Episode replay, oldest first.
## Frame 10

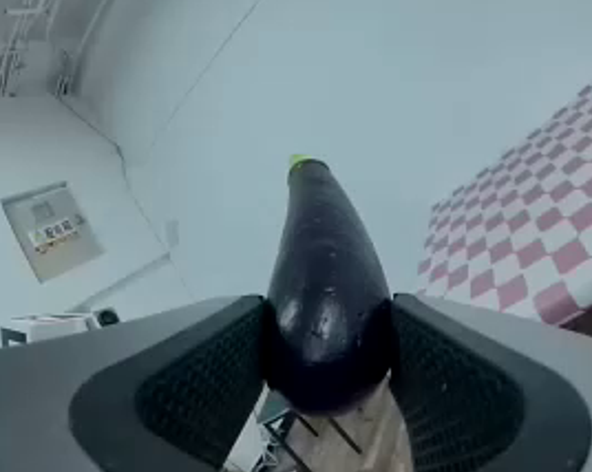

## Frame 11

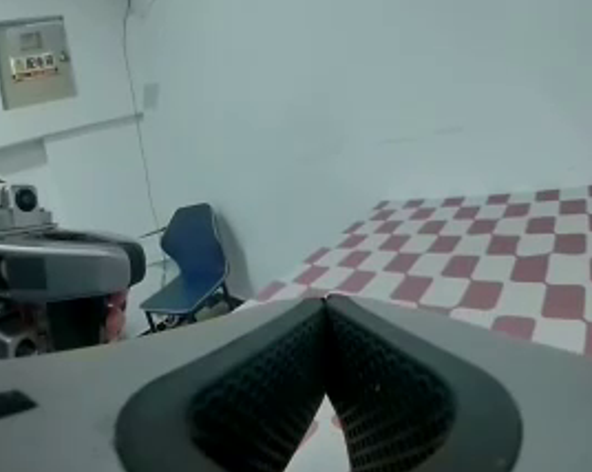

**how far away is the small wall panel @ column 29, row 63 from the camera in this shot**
5.4 ft

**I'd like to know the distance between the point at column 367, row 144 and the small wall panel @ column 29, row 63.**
7.2 ft

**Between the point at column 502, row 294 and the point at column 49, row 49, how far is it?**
8.6 ft

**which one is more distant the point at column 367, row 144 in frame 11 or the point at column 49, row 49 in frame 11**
the point at column 49, row 49 in frame 11

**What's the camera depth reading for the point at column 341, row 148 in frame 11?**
3.8 ft

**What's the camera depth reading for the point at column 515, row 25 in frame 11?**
1.9 ft

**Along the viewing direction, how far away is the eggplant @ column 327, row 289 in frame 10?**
0.4 ft

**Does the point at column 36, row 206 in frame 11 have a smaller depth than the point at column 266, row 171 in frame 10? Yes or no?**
yes

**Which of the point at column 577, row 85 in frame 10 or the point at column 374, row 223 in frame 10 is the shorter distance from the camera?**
the point at column 577, row 85 in frame 10

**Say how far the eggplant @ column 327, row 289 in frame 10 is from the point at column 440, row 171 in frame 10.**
4.1 ft

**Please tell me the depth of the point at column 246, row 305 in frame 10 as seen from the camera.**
0.4 ft

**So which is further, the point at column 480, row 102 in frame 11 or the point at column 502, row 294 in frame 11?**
the point at column 480, row 102 in frame 11

